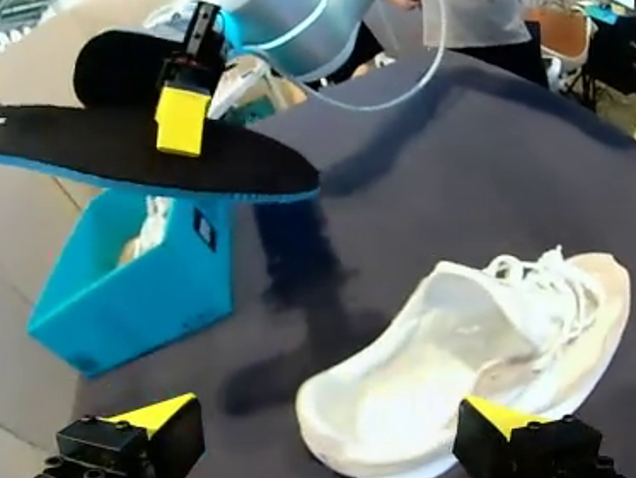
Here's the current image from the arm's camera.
### Camera distance of pixel (338,137)?
27.2 in

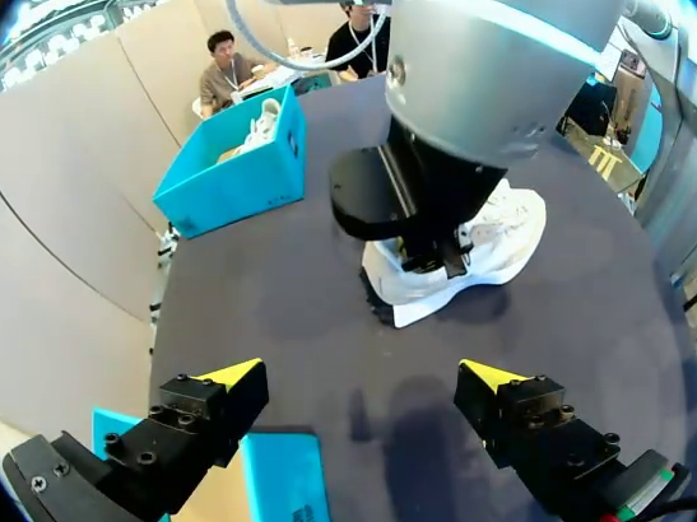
### Camera distance of pixel (556,80)?
2.4 in

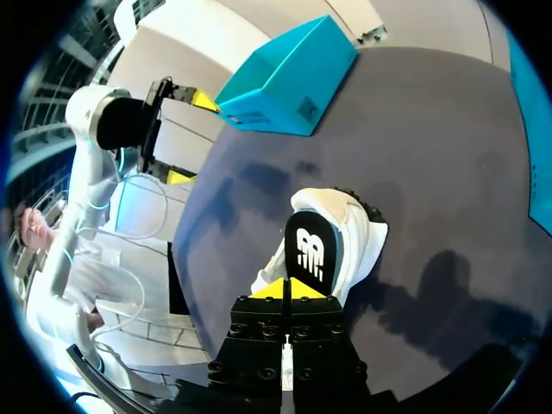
### Camera distance of pixel (368,275)?
8.1 in

